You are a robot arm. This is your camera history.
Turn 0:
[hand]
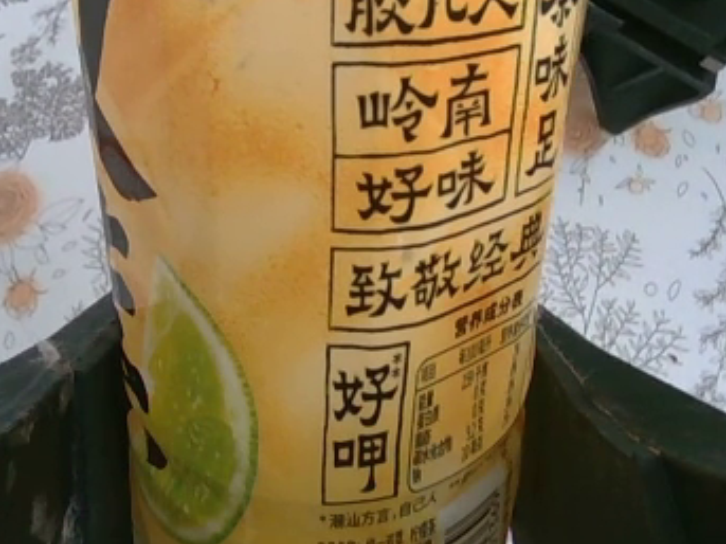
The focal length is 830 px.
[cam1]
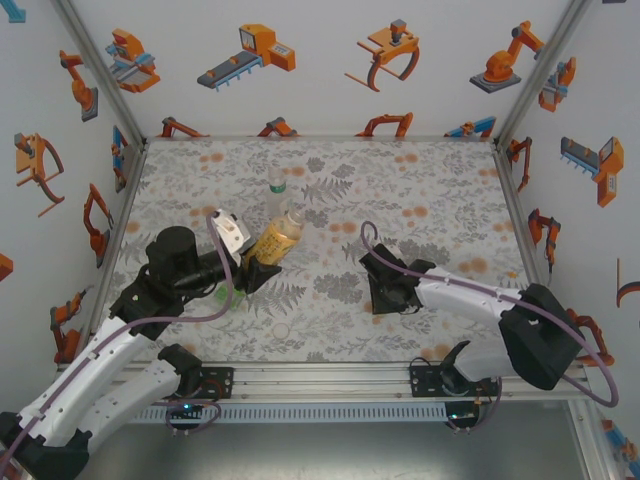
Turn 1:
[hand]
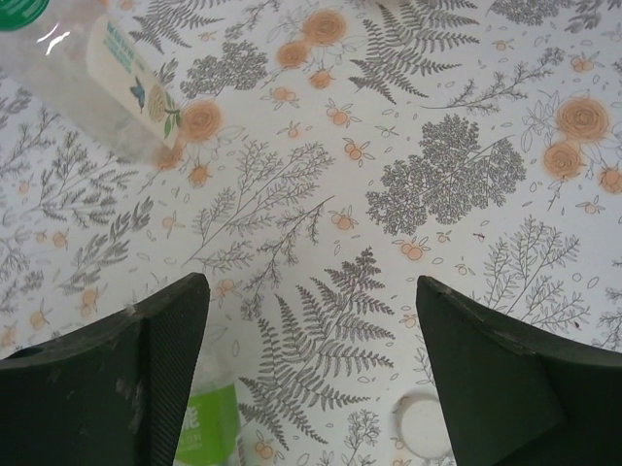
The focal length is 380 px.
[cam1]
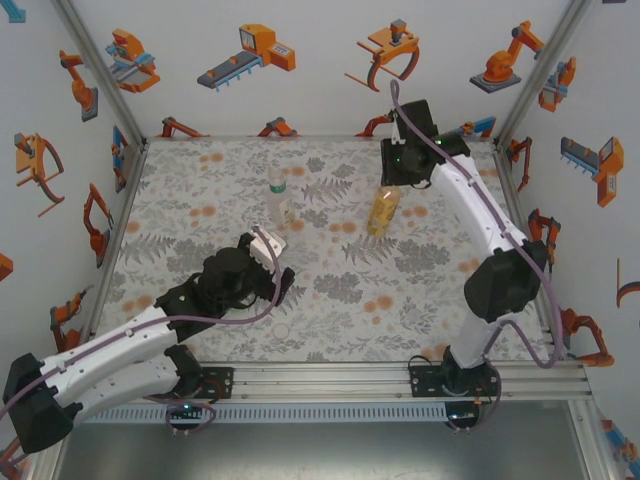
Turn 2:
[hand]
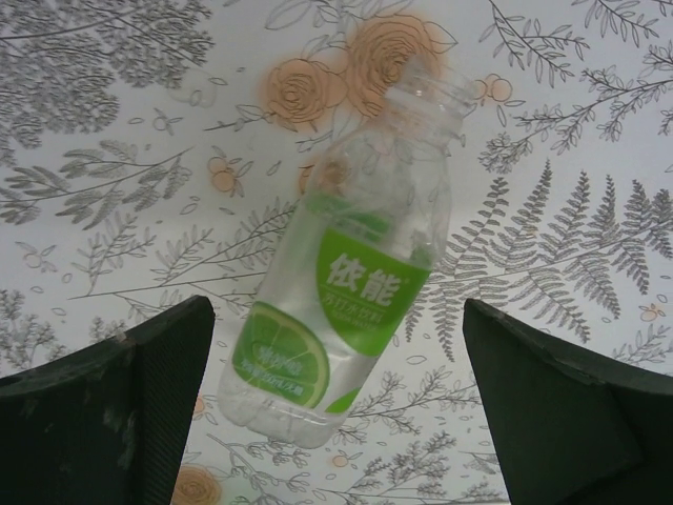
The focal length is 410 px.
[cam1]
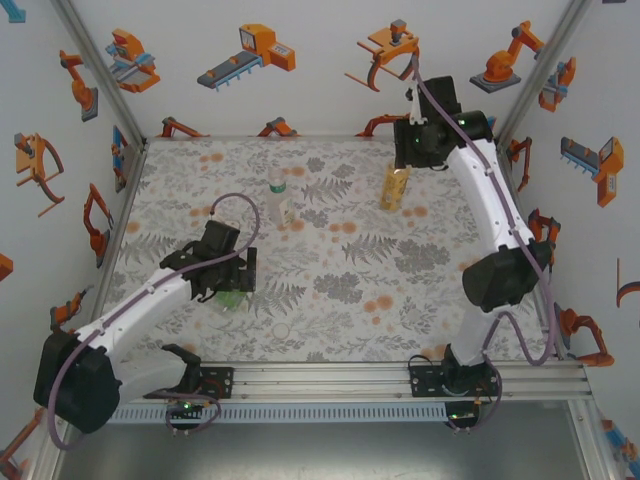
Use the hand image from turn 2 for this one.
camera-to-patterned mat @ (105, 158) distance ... 18.9 centimeters
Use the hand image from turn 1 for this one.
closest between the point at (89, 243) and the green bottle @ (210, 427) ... The green bottle @ (210, 427)
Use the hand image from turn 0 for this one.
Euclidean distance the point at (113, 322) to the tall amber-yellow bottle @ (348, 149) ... 5.1 centimeters
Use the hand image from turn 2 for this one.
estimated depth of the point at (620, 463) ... 6.5 centimeters
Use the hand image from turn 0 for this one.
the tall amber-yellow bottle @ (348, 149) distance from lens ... 7.3 centimeters
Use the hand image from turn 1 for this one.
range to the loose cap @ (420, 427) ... 25.5 centimeters
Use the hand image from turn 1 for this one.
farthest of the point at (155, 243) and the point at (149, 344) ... The point at (155, 243)
